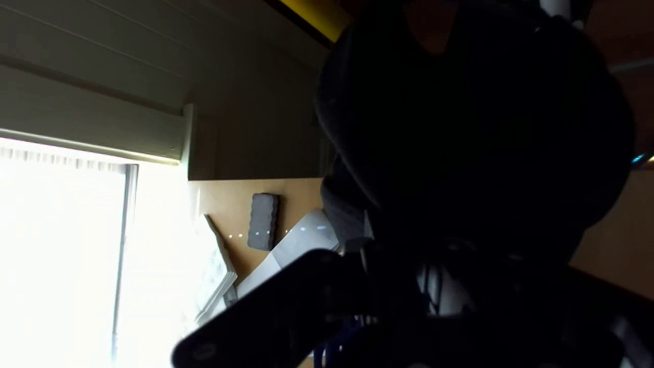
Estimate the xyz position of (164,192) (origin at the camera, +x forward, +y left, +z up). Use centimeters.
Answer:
(91.0, 39.8, -1.6)

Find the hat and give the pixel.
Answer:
(470, 128)

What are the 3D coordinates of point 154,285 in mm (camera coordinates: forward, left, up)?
(892, 416, -236)

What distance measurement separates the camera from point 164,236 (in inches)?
35.13

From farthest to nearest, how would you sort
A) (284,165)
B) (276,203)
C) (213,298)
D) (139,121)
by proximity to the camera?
(284,165), (139,121), (213,298), (276,203)

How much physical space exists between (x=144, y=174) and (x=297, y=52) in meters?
0.707

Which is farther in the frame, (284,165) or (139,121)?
(284,165)

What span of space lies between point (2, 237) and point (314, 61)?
107.7cm

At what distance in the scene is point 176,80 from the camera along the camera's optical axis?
0.936 m

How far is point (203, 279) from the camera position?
0.792m

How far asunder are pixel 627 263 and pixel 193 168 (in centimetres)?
88.3

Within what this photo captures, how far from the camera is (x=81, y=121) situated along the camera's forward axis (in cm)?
76.1

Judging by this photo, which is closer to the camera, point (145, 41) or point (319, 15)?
point (319, 15)

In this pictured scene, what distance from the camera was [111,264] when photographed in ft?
2.896

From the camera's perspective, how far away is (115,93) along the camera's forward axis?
2.677ft

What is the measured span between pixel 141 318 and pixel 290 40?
0.970 m

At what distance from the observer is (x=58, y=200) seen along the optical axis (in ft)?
2.611

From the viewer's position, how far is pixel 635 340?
90mm
